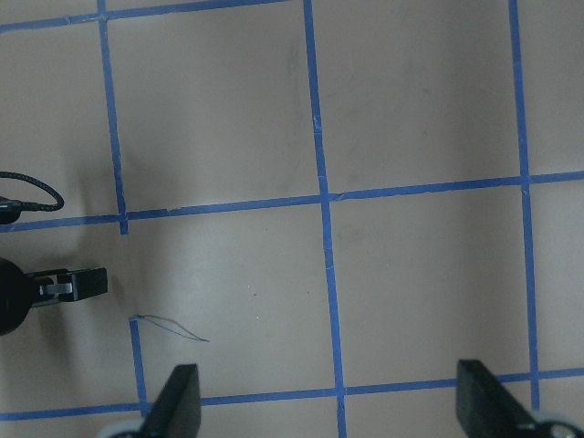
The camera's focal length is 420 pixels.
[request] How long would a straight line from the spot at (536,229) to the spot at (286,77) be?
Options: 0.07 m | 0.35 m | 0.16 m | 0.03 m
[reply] 0.35 m
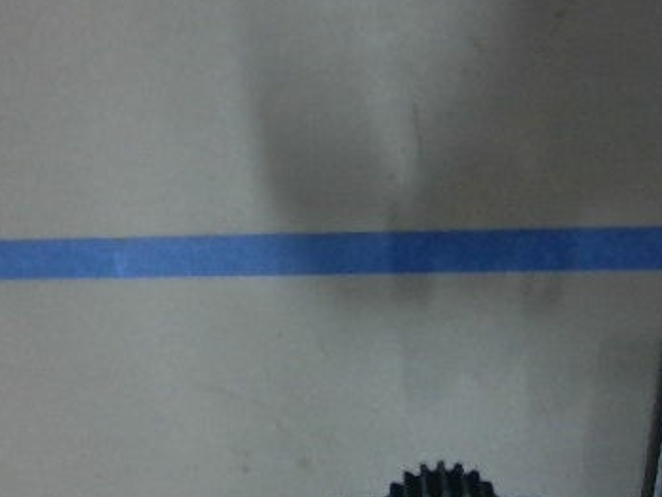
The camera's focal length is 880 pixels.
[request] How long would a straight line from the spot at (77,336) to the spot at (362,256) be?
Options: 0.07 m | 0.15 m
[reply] 0.07 m
